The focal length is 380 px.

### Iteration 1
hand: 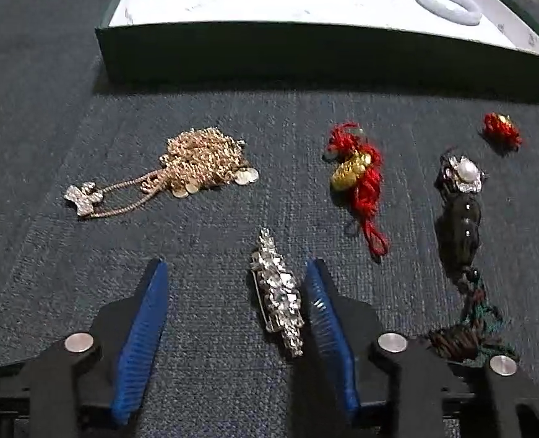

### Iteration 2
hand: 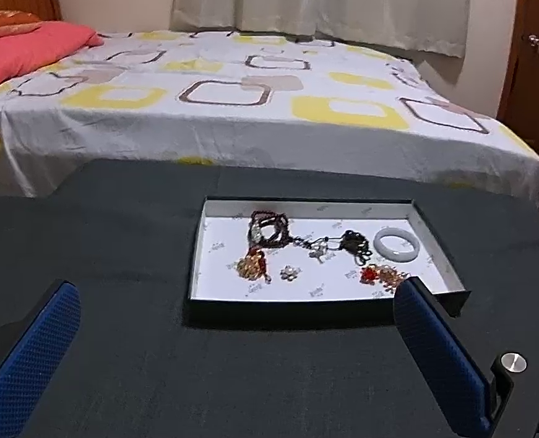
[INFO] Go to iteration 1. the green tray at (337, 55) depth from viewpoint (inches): 7.4
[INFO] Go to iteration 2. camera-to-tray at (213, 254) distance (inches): 19.5
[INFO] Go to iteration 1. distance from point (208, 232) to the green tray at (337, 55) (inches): 4.6
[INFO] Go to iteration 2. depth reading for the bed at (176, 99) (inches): 33.8
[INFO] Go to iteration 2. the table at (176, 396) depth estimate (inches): 12.5
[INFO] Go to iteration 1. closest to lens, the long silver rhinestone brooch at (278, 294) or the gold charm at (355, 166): long silver rhinestone brooch
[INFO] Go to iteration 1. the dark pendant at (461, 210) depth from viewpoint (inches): 5.6
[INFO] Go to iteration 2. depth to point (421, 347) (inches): 3.8
